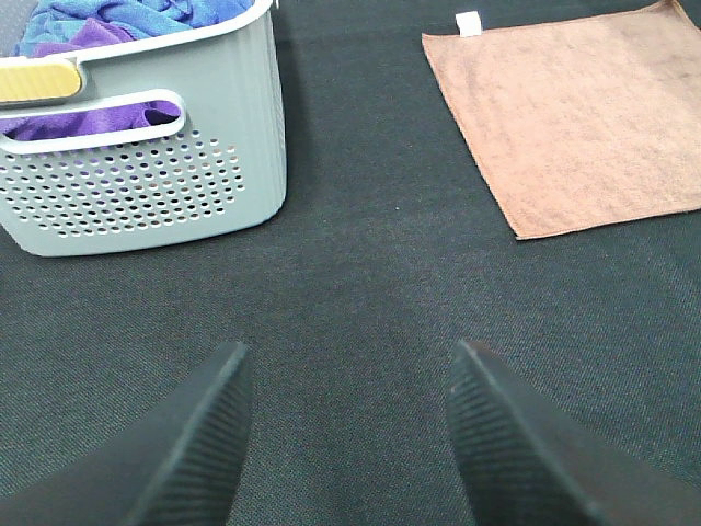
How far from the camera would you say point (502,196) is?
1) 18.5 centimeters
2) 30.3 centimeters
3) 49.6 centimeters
3)
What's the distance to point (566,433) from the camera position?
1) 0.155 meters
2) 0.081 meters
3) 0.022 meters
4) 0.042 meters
2)
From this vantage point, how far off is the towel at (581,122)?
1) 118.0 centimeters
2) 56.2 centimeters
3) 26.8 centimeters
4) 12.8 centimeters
2)
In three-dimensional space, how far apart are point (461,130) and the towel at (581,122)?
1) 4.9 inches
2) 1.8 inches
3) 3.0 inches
1)
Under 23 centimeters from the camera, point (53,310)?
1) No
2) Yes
1)
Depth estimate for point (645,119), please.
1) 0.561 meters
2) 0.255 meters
1)
